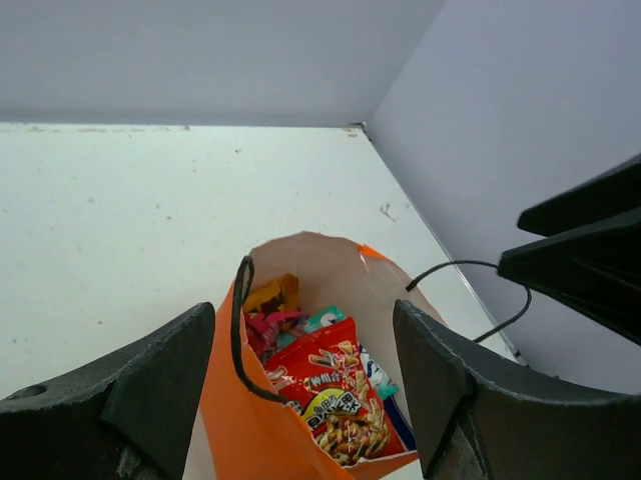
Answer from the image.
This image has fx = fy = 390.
Give the pixel coordinates of the red packet.
<331, 395>
